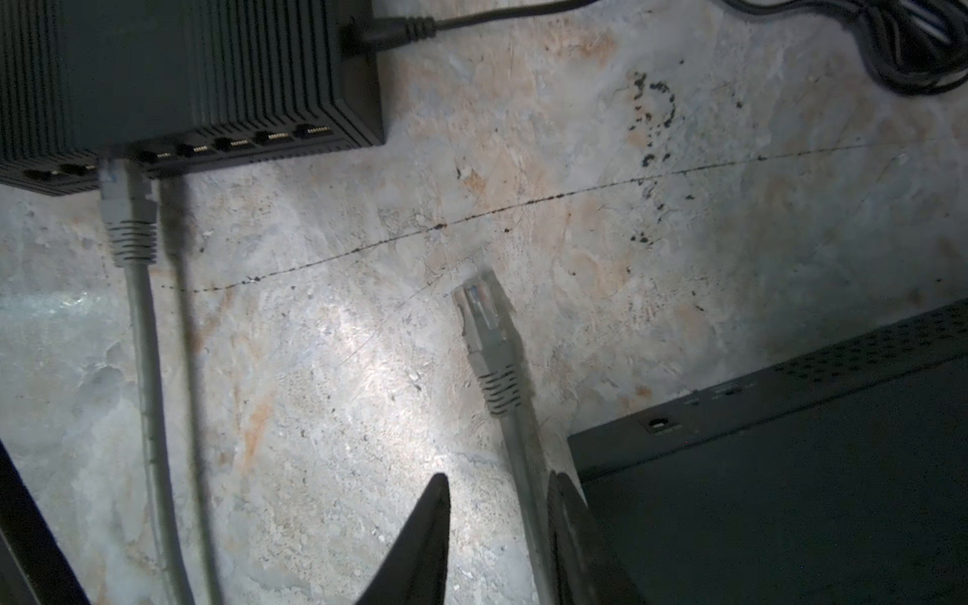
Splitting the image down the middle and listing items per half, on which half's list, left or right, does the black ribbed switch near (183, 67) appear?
Left
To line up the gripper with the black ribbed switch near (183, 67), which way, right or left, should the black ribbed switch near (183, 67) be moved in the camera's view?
Right
